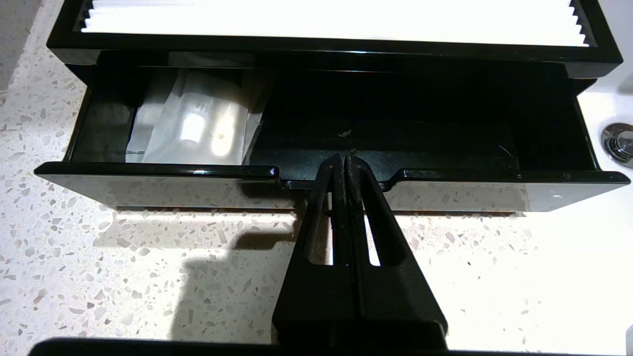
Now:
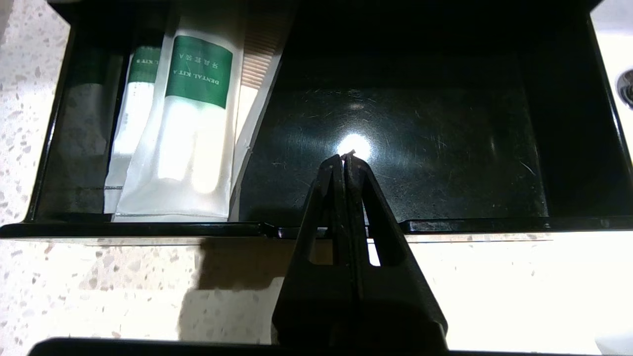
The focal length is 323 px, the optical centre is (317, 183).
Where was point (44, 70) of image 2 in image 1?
[50, 112]
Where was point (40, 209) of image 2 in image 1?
moved
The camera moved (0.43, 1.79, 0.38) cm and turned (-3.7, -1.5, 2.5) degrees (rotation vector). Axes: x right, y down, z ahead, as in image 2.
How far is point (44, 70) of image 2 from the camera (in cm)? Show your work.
In image 1: (50, 112)
Lens distortion: small
With the camera's turn undone = (50, 112) rotated by (3.7, 1.5, -2.5) degrees = (57, 103)
Disparity in y = 103 - 70 = 33 px
Pixels from centre = 103 - 183 = -80 px
Depth = (focal length · move down - pixels from centre · move ahead) / disparity = (323 · 1.79 - (-80) · 0.38) / 33 = (578.17 - (-30.4)) / 33 = 608.57 / 33 = 18.4 cm
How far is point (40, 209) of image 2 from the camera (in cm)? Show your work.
In image 1: it moved, so can't triangulate
Estimated depth ≈ 11.2 cm
